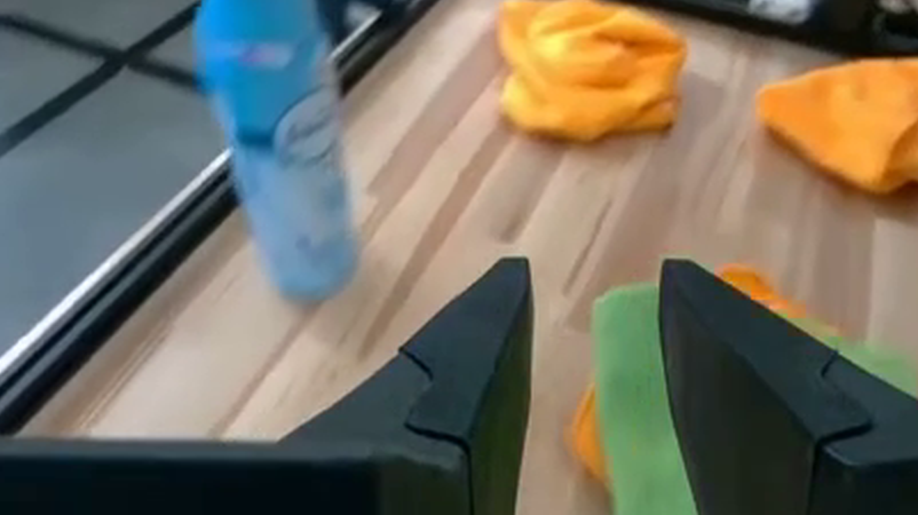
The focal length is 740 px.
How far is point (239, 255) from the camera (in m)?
0.47
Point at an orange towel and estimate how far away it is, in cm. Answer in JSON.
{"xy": [893, 117], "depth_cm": 54.5}
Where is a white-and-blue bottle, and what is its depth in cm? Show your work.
Location: (275, 94)
Opposite edges: (207, 96), (334, 77)
Size in pixels = sqrt((334 - 207)**2 + (96 - 77)**2) = 128 px
Physical size ~ 5.9 cm
Distance = focal length * physical size / size in pixels = 740 * 5.9 / 128 = 34.1 cm
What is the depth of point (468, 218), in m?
0.51
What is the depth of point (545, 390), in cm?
41.1
